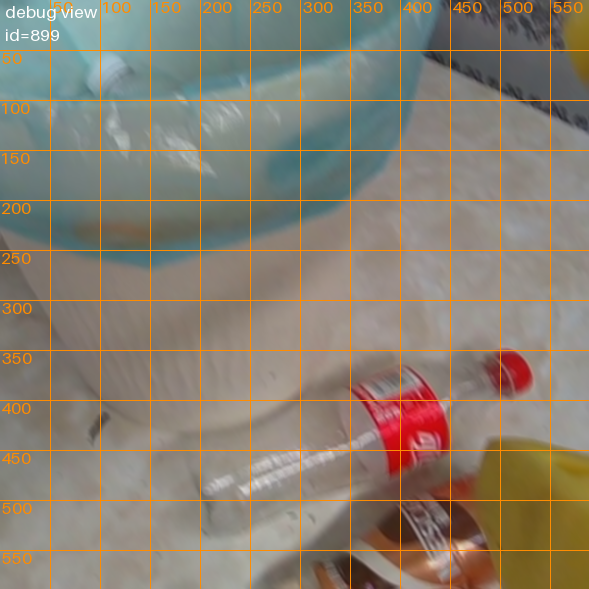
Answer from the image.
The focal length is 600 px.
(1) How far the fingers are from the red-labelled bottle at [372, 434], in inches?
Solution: 12.0 inches.
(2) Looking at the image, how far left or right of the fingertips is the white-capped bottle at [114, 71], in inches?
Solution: Left: 2.9 inches.
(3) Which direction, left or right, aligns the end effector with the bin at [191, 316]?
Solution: Left.
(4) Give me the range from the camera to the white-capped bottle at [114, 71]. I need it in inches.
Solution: 17.5 inches.
